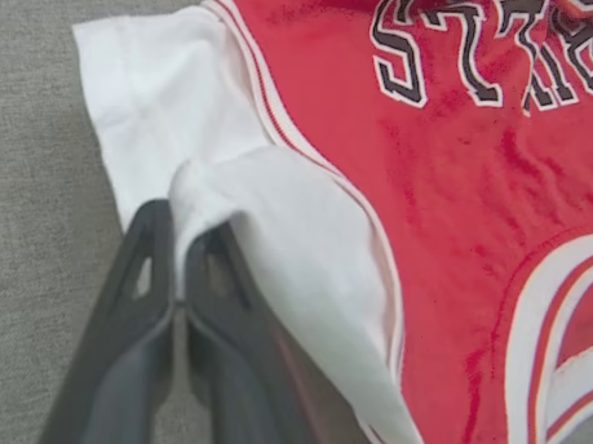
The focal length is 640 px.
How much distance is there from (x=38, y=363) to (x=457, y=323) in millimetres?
142

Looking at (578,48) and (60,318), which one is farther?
(578,48)

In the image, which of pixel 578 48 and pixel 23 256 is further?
pixel 578 48

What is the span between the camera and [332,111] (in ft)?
0.82

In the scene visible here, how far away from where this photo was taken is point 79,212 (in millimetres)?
192

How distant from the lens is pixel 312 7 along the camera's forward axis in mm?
265

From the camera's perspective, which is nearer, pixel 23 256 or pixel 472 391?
pixel 23 256

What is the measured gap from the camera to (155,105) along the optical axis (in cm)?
17.8

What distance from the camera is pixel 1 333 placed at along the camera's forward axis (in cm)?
16.8

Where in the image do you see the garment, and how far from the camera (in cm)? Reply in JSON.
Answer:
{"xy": [467, 132], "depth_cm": 28.0}

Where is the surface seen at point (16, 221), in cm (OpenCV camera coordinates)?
(-8.5, 0.0, 18.1)

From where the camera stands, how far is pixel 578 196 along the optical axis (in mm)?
286

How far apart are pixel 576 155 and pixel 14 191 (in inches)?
9.25

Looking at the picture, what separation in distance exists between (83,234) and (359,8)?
163 mm

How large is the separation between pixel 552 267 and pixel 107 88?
177 millimetres

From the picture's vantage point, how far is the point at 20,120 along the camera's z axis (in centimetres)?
19.3

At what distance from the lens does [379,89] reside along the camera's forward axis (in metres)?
0.27

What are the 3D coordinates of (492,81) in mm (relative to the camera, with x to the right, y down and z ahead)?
(84, -62, 297)
